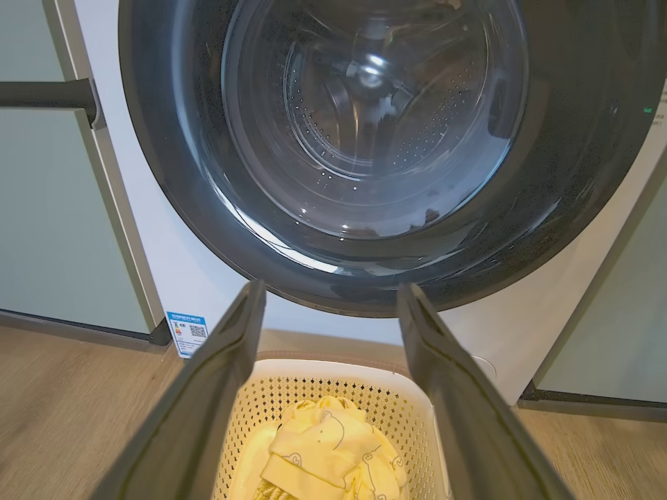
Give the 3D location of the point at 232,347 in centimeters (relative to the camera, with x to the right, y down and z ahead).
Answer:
(-2.3, 2.2, 7.7)

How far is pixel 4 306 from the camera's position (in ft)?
2.06

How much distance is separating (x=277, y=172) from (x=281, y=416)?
37.0 centimetres

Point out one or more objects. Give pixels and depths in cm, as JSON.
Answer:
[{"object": "cream basket", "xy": [338, 367], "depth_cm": 49.8}, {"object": "white washing machine", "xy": [178, 263], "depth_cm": 49.0}]

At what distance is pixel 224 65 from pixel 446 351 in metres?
0.36

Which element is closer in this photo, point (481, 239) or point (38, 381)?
point (481, 239)

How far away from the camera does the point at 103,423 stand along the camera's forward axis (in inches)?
22.02

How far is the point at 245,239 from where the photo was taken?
416mm

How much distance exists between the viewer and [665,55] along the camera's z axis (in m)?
0.24

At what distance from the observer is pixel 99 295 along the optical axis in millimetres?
560

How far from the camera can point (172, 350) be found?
0.69 metres

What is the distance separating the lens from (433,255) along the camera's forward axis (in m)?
0.39

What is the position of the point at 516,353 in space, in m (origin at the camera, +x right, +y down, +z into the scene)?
(0.267, 0.153, 0.500)

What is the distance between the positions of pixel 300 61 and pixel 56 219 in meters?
0.42

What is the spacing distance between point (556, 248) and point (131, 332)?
692mm

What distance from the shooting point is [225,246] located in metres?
0.42

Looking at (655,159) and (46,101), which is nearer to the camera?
(655,159)

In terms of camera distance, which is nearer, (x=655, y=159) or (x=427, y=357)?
(x=427, y=357)
